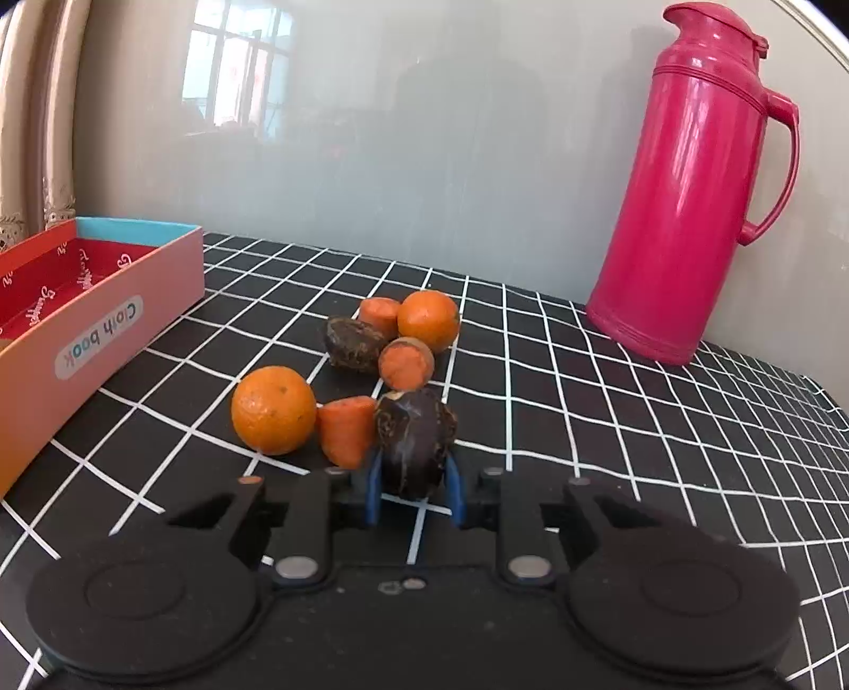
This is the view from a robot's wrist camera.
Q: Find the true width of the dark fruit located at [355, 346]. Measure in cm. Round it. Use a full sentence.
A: The width across the dark fruit located at [355, 346] works out to 3 cm.
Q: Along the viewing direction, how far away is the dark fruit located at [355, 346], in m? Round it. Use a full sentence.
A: From the lens, the dark fruit located at [355, 346] is about 0.22 m away.
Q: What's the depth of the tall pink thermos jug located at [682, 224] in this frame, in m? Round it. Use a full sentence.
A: The z-distance from the camera to the tall pink thermos jug located at [682, 224] is 0.28 m.
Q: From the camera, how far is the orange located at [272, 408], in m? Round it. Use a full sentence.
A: Looking through the camera, the orange located at [272, 408] is about 0.16 m away.
